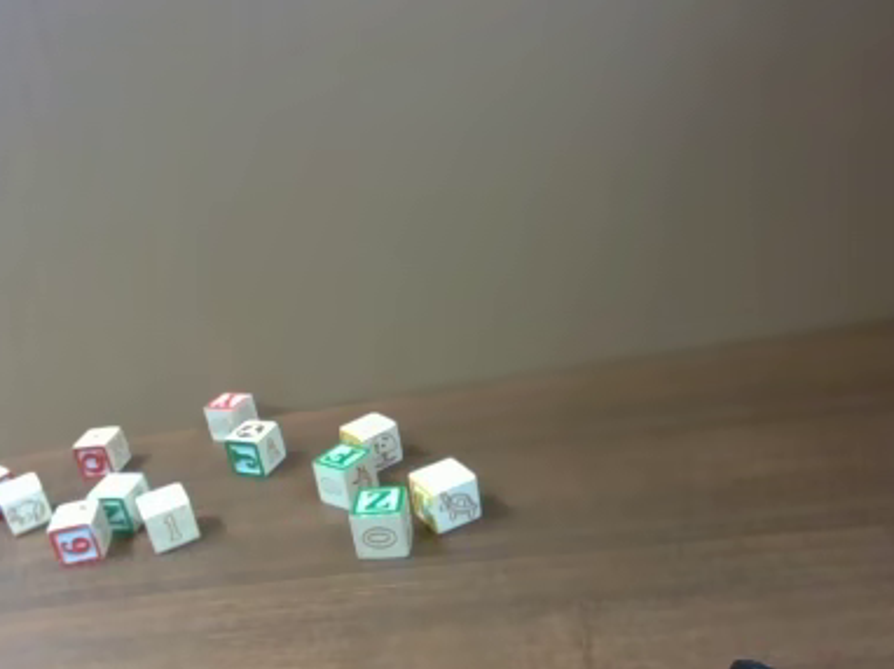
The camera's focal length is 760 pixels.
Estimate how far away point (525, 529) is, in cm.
43.3
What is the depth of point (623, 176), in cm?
55.1
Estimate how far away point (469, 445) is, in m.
0.534
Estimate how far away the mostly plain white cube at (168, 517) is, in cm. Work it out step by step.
Actual size ≈ 3.9 cm
Opposite edges: (158, 489), (178, 546)
Apparent size = √((178 - 158)² + (546 - 489)²) = 60 px
Distance = focal length · actual size / apparent size = 760 · 3.9 / 60 = 49.4 cm
